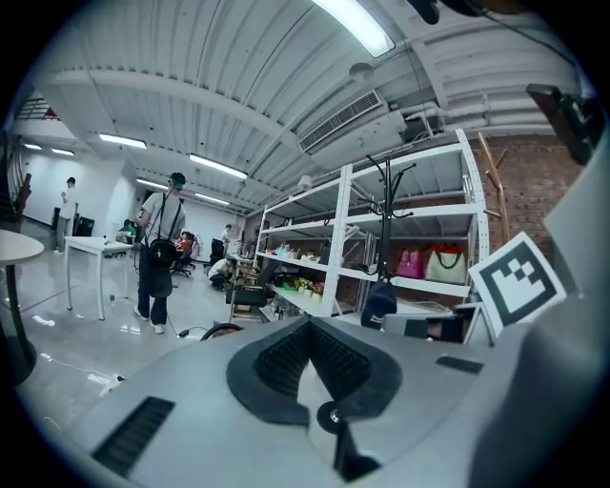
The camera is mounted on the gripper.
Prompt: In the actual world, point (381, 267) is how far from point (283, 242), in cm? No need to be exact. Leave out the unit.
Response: 274

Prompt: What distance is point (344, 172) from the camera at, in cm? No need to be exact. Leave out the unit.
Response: 129

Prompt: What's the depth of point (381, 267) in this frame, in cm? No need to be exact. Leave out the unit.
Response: 69

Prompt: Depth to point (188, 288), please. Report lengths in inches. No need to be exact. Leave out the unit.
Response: 97

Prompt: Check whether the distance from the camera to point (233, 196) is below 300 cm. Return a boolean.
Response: false

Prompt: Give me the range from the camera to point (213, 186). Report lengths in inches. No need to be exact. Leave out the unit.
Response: 170

